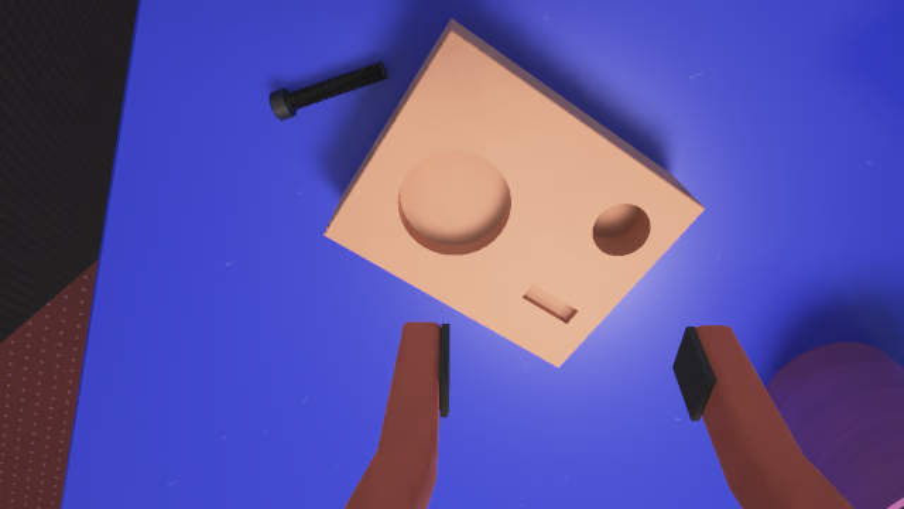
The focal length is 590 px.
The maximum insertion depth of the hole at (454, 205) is 1.0 centimetres.
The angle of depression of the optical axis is 63°.
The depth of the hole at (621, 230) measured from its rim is 1.8 centimetres.
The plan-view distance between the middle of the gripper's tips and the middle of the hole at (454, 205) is 2.7 centimetres.
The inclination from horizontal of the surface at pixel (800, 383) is 87°.
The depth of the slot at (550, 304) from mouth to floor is 0.4 centimetres.
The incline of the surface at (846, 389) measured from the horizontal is 88°.
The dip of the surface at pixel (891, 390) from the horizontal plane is 88°.
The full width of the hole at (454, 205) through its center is 4.5 centimetres.
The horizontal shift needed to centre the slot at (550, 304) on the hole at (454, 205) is 6.2 centimetres.
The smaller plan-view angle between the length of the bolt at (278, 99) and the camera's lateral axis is 18°.
